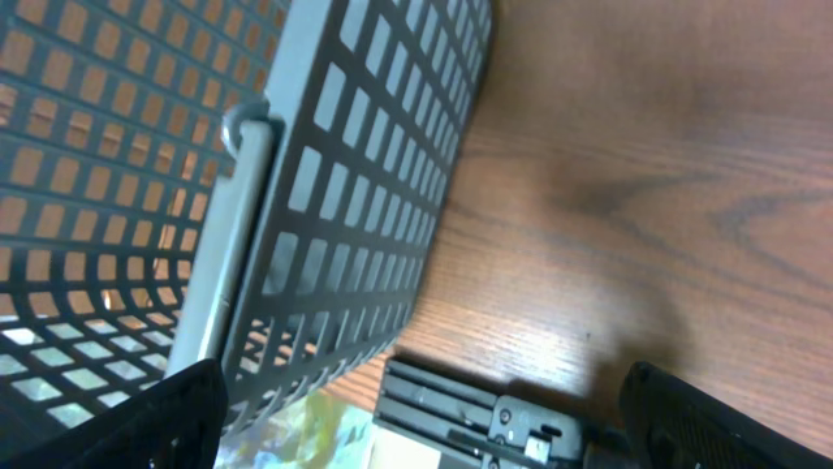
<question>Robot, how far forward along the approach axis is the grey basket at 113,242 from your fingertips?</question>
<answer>Approximately 202 mm.</answer>
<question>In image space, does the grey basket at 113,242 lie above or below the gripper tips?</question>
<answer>Above.</answer>
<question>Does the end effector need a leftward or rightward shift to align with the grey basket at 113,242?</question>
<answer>Left.</answer>
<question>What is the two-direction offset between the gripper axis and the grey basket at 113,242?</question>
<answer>Left 224 mm, down 68 mm.</answer>
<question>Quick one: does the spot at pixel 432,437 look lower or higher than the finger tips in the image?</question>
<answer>Lower.</answer>
